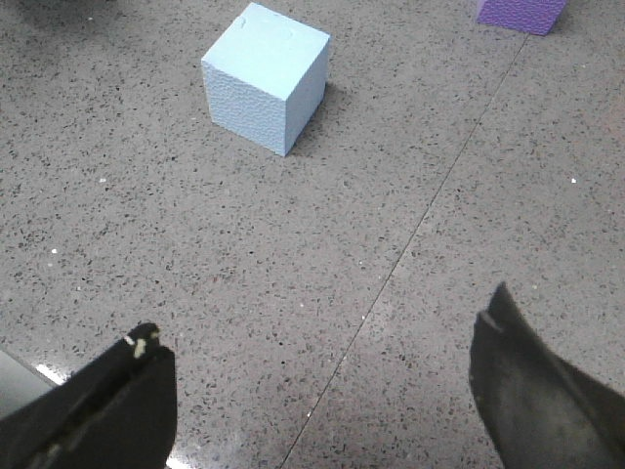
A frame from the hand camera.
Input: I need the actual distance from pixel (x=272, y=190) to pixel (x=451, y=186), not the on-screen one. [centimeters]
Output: ~12.4 cm
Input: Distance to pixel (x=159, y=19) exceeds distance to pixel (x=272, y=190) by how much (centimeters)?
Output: ~6.2 cm
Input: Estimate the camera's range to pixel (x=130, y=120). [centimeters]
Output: ~34.0 cm
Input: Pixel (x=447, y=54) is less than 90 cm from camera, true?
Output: yes
